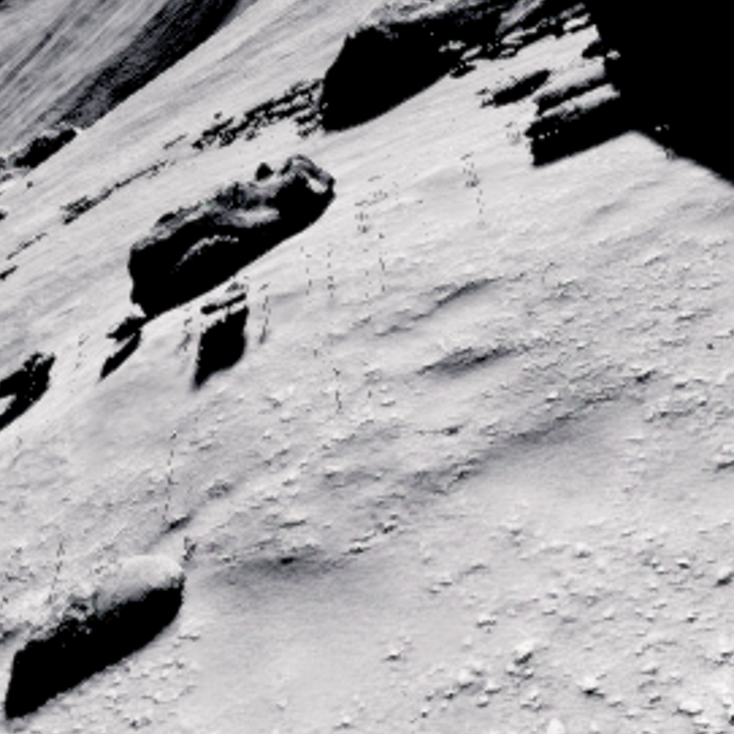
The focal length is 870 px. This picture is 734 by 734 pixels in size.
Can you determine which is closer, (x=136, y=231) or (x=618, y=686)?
(x=618, y=686)

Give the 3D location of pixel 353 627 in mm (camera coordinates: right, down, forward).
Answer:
(-76, 1310, 4373)

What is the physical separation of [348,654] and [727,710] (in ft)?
5.71

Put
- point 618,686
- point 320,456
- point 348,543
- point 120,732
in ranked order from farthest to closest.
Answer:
point 320,456 > point 348,543 > point 120,732 > point 618,686

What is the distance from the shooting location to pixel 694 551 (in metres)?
3.92

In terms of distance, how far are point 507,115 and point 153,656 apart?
9.81m

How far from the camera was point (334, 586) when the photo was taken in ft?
15.3

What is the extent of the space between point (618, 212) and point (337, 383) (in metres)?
2.67

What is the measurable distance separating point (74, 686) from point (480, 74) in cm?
1685

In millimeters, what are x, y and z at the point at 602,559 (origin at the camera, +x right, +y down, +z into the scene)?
(1093, 898, 4088)

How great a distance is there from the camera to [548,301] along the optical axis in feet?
20.6

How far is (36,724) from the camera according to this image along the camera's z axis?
15.7ft

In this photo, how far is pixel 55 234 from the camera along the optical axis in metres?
31.2

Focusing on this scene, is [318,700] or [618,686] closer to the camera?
[618,686]

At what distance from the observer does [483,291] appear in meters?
6.85

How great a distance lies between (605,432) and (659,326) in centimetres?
102

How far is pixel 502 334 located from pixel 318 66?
3277cm

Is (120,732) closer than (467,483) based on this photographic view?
Yes

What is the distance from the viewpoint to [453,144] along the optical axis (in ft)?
38.8

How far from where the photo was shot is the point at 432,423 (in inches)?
220

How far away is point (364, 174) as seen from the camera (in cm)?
1294

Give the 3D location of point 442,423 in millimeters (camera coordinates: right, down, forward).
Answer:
(473, 362, 5535)

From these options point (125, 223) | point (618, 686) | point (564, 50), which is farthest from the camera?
point (125, 223)
